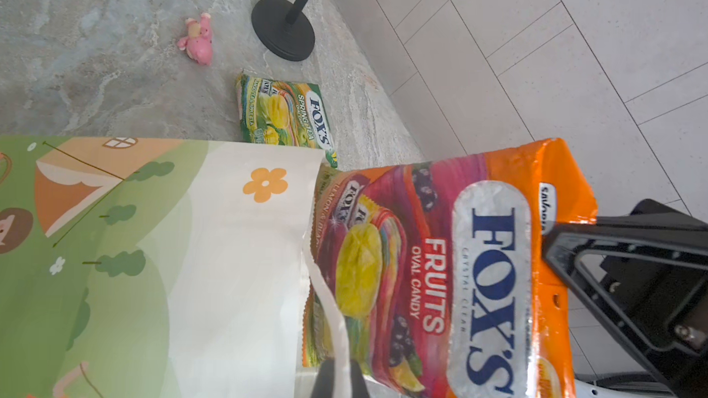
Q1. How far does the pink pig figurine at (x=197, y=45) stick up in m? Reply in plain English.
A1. I'd say 0.040 m.

